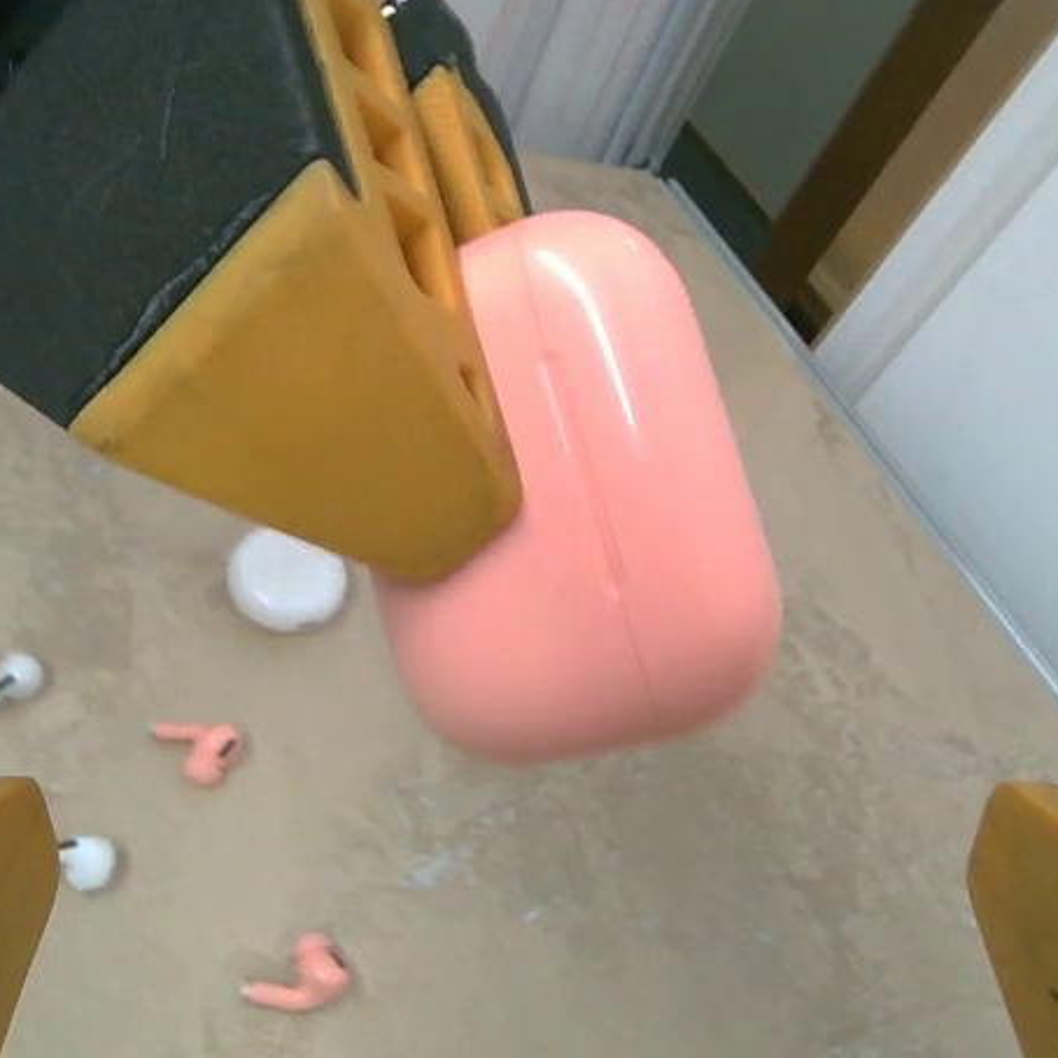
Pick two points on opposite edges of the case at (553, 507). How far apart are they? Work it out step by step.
Physical size ≈ 5.7 cm
Edge pixels: (472, 242), (626, 743)
Size in the image = sqrt((626 - 472)^2 + (743 - 242)^2) = 524 px
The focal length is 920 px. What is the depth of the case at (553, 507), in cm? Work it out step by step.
Distance from the camera = focal length * physical size / size in the image = 920 * 5.7 / 524 = 10.0 cm
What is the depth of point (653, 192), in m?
0.81
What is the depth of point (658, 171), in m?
0.88
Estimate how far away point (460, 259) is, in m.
0.10
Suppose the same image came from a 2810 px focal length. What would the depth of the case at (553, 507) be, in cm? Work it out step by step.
Distance from the camera = focal length * physical size / size in the image = 2810 * 5.7 / 524 = 30.6 cm
